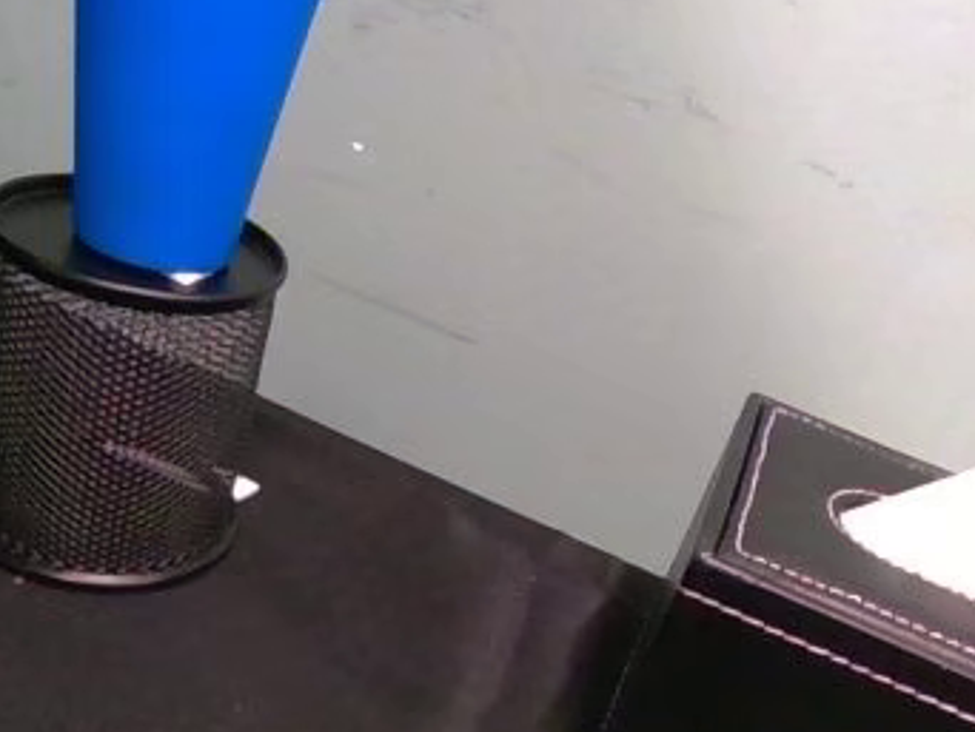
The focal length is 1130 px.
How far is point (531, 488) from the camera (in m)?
0.743
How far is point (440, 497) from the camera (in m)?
0.434
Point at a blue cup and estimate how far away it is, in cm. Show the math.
Pixel: (195, 21)
Edge pixels: (76, 70), (271, 131)
Span in pixels = √((271 - 76)² + (131 - 70)²) = 204 px
True span ≈ 5.0 cm
Distance = focal length · true span / span in pixels = 1130 · 5.0 / 204 = 27.7 cm
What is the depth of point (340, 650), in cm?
34.1
